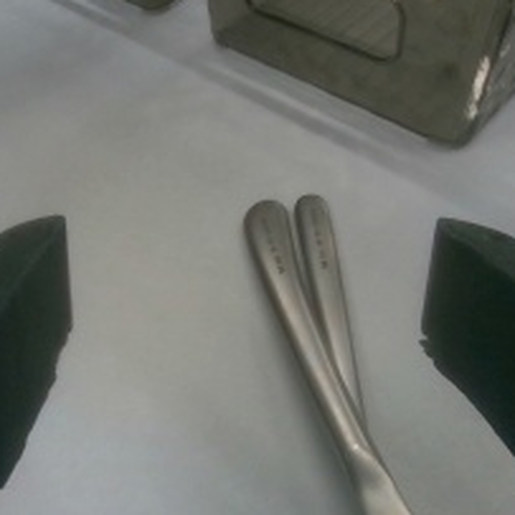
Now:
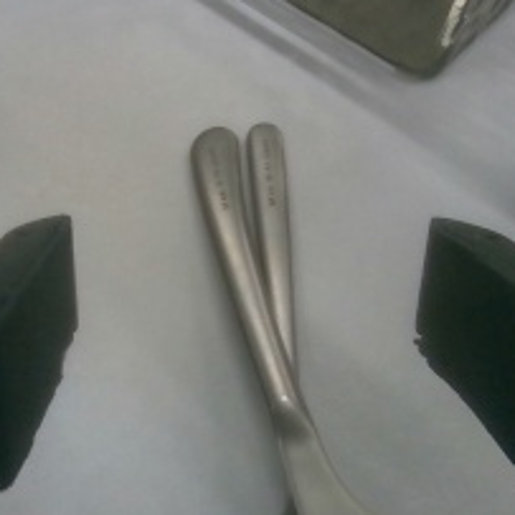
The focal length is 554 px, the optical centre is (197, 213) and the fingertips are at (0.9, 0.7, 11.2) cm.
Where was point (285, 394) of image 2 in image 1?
[357, 442]
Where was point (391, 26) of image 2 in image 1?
[420, 103]
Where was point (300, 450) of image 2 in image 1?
[378, 497]
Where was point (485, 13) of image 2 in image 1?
[506, 86]
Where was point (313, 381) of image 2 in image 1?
[382, 432]
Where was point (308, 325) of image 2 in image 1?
[368, 378]
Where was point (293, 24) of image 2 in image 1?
[328, 107]
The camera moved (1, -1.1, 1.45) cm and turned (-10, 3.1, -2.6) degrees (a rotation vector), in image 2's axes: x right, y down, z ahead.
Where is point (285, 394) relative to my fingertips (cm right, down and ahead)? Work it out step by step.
In image 1: (357, 442)
Lens distortion: small
Without the rotation = (357, 442) rotated by (10, -3.1, 2.6) degrees = (310, 339)
Shift in y = 339 - 394 = -55 px
Pixels from centre = 339 - 213 = 126 px
Depth = (focal length · move down - pixels from centre · move ahead) / shift = (554 · (-1.1) - 126 · 1.45) / (-55) = (-609.4 - 182.7) / (-55) = -792.1 / (-55) = 14.4 cm
Right of the camera = (x - centre x) · depth / focal length = (285 - 197) · 14.4 / 554 = 2.3 cm
Down from the camera = (y - centre y) · depth / focal length = (394 - 213) · 14.4 / 554 = 4.7 cm
From the fingertips = (right, down, depth) - fingertips = (2.3, 4.7, 14.4) - (0.9, 0.7, 11.2) = (1.4, 4.0, 3.2) cm
Is that point where the fingertips would close? no
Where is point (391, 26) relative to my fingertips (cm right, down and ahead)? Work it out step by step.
In image 1: (420, 103)
Lens distortion: small
Without the rotation = (420, 103) rotated by (10, -3.1, 2.6) degrees = (403, 11)
Shift in y = 11 - 26 = -15 px
Pixels from centre = 11 - 213 = -202 px
Depth = (focal length · move down - pixels from centre · move ahead) / shift = (554 · (-1.1) - (-202) · 1.45) / (-15) = (-609.4 - (-292.9)) / (-15) = -316.5 / (-15) = 21.1 cm
Right of the camera = (x - centre x) · depth / focal length = (391 - 197) · 21.1 / 554 = 7.4 cm
Down from the camera = (y - centre y) · depth / focal length = (26 - 213) · 21.1 / 554 = -7.1 cm
From the fingertips = (right, down, depth) - fingertips = (7.4, -7.1, 21.1) - (0.9, 0.7, 11.2) = (6.5, -7.8, 9.9) cm
Is that point where the fingertips would close? no
